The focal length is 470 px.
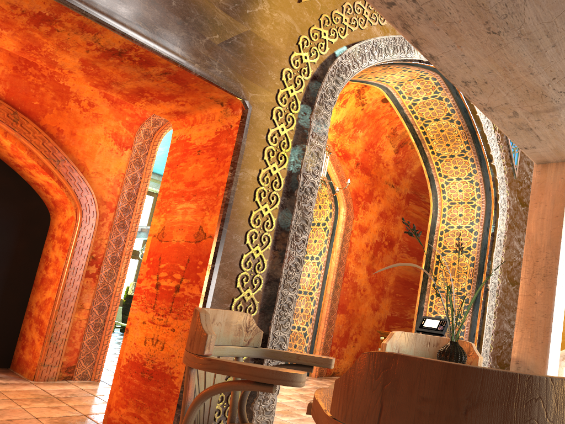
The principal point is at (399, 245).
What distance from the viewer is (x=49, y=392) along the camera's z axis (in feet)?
16.0

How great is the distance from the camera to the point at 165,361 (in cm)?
353

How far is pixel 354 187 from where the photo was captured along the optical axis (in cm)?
931

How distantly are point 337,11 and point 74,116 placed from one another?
3.45m

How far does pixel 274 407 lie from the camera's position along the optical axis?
150 inches

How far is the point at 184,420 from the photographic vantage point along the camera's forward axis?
1.71 m

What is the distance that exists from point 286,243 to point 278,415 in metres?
2.35

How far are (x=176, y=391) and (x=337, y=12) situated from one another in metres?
3.48

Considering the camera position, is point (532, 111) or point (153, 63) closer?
point (532, 111)

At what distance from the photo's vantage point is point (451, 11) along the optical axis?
1865 mm

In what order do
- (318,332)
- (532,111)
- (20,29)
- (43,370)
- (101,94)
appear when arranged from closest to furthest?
(532,111), (20,29), (43,370), (101,94), (318,332)

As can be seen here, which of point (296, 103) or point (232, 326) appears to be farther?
point (296, 103)

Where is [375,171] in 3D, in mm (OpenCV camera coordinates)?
(-450, -1535, 9792)

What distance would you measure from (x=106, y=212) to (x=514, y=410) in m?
6.22

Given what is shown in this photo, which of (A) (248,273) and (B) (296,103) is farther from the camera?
(B) (296,103)

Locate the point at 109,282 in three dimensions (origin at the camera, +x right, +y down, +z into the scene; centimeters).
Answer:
(-353, 46, 581)

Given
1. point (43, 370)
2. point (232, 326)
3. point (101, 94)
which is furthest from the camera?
point (101, 94)

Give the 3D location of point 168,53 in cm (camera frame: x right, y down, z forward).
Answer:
(-154, -128, 314)

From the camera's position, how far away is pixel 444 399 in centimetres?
91

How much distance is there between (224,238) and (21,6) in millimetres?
1802

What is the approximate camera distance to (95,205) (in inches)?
222

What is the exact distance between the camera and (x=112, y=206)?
584cm

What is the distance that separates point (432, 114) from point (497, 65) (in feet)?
15.2
